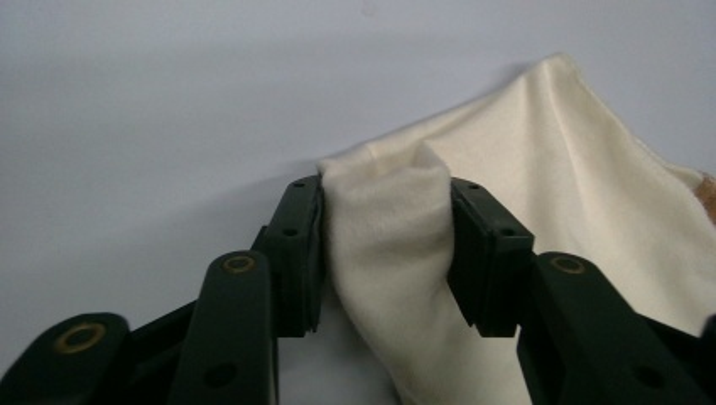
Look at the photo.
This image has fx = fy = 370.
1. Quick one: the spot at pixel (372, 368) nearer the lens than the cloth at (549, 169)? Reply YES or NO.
YES
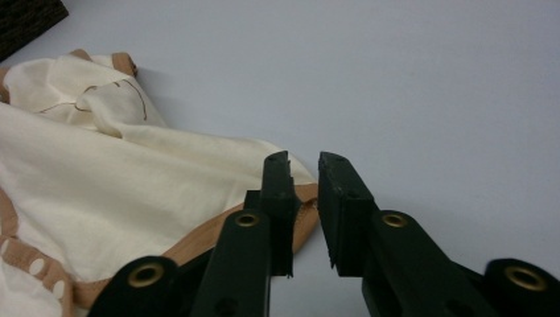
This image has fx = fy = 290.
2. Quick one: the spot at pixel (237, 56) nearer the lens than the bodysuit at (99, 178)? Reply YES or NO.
NO
